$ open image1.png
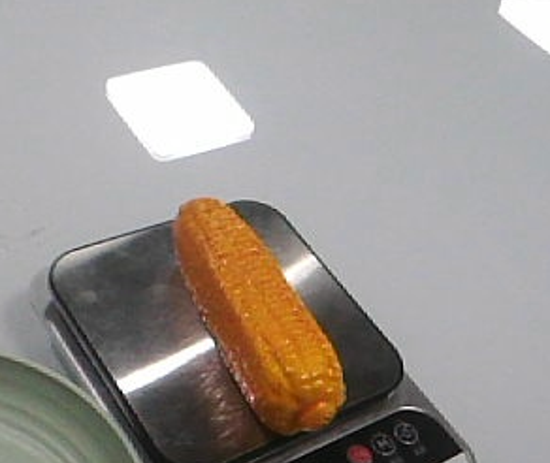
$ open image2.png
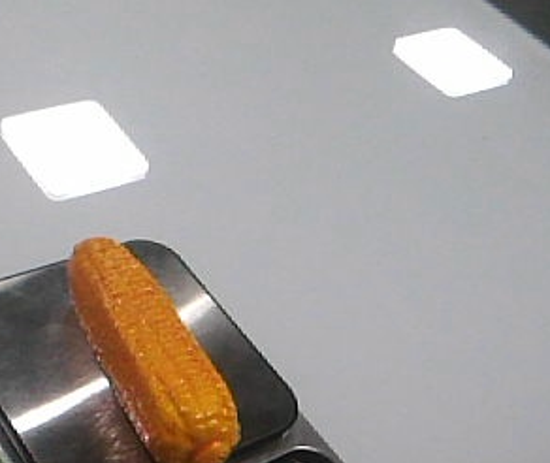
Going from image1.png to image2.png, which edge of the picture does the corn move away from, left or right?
right
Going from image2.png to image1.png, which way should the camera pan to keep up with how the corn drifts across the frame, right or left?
right
